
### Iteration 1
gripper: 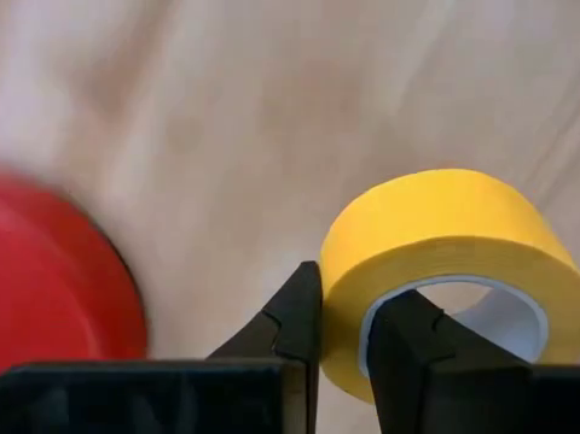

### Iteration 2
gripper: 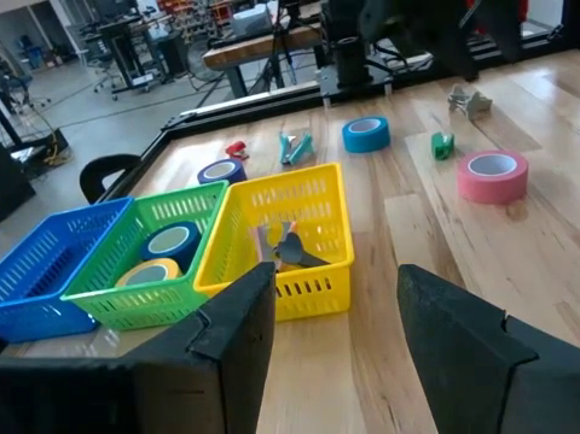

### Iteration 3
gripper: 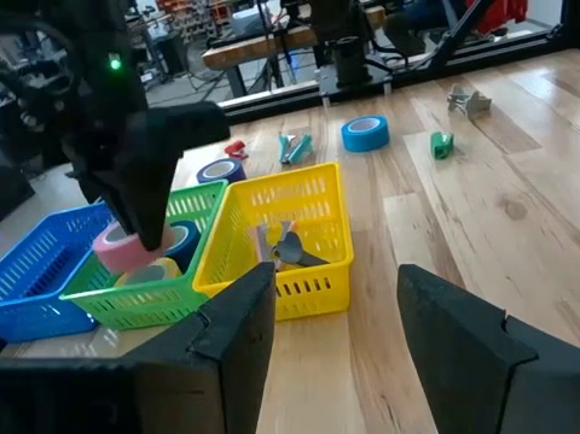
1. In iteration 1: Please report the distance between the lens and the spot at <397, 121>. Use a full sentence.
The camera's distance to the spot at <397, 121> comes out to 5.9 inches.
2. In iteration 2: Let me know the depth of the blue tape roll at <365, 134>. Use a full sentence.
Measured from the camera, the blue tape roll at <365, 134> is 19.9 inches away.
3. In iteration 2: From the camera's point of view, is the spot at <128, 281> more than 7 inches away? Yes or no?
Yes.
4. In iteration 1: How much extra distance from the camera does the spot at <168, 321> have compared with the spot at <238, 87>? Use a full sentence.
How much farther the spot at <168, 321> is than the spot at <238, 87> from the camera: 1.1 inches.
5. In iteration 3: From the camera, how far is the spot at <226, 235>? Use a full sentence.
The spot at <226, 235> lies at roughly 13.7 inches from the camera.
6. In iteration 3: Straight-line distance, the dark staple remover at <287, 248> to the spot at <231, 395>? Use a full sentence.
The dark staple remover at <287, 248> and the spot at <231, 395> sit about 9.6 inches from each other.
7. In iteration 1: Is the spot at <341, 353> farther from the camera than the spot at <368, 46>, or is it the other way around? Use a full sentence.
For the spot at <341, 353> versus the spot at <368, 46>, the deeper object is the spot at <368, 46>.
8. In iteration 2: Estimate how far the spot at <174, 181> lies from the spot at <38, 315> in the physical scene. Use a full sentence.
The distance from the spot at <38, 315> to the spot at <174, 181> is 12.2 inches.
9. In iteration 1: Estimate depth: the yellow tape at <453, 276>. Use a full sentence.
The depth of the yellow tape at <453, 276> is 3.0 inches.
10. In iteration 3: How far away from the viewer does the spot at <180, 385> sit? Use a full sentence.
The camera sees the spot at <180, 385> at a depth of 1.8 inches.
